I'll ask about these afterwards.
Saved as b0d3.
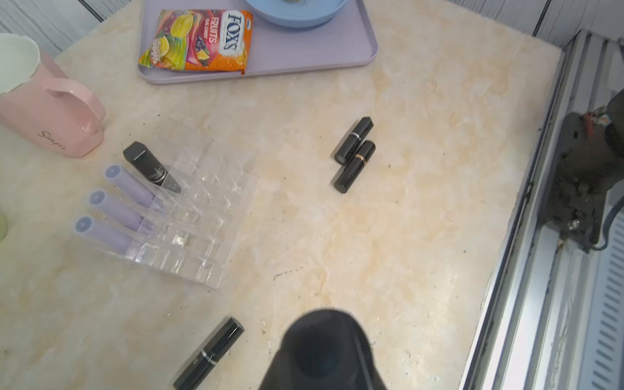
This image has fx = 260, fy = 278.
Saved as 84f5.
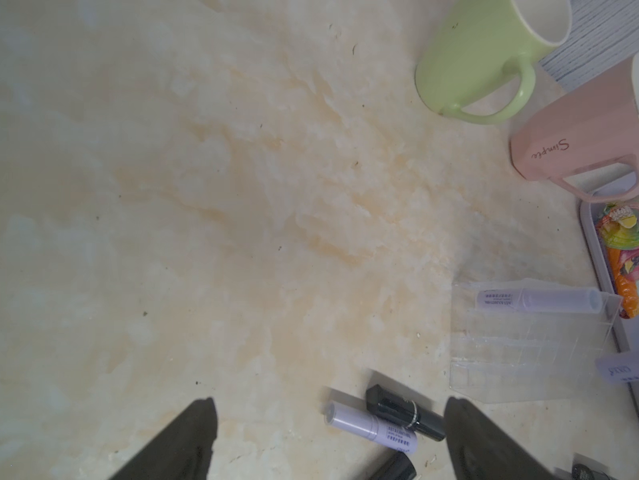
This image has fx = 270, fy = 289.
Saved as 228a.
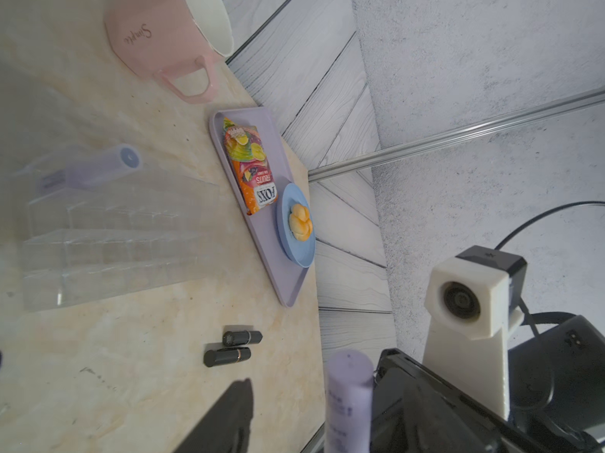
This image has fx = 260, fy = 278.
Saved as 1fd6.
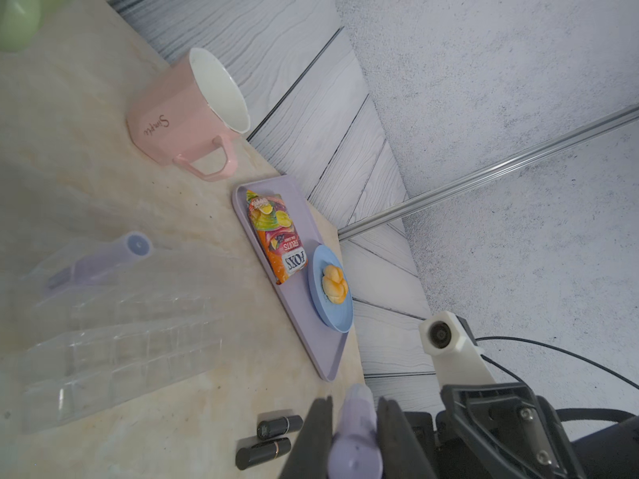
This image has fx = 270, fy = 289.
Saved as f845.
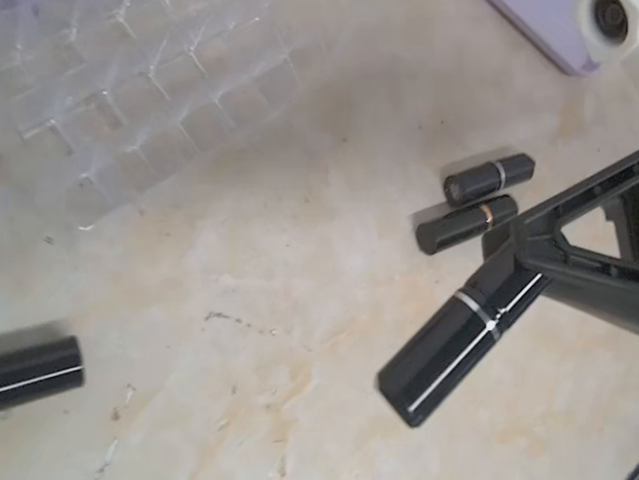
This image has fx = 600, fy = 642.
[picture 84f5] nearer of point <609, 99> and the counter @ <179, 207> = The counter @ <179, 207>.
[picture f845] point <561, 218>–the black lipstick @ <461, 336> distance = 48 mm.
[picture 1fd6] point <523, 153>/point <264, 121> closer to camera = Point <264, 121>.
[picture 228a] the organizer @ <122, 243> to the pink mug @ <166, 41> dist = 189 mm.
